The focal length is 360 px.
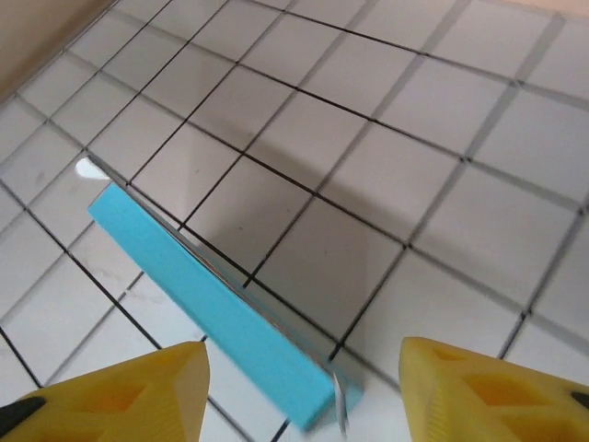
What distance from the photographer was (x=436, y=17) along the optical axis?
409 millimetres

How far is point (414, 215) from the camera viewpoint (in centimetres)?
32.1

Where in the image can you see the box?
(216, 299)

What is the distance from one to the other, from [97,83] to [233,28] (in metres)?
0.210

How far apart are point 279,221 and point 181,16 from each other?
0.385 m

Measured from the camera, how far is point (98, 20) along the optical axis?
583 millimetres

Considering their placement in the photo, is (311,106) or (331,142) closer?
(331,142)

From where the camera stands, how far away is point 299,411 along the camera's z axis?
0.160m

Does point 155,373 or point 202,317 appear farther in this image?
point 202,317

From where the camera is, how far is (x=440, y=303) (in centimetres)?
28.6

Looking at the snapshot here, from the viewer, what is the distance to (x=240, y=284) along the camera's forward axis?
33.3 centimetres

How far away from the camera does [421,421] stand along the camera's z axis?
79 millimetres

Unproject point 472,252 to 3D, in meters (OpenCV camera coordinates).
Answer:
(0.146, 0.023, 0.296)

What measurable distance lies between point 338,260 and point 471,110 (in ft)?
0.644

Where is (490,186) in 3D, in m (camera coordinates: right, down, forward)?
(0.171, -0.033, 0.315)

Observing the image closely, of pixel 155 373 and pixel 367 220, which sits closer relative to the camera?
pixel 155 373

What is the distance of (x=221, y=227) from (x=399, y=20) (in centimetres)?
31.6

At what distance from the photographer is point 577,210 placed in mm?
290
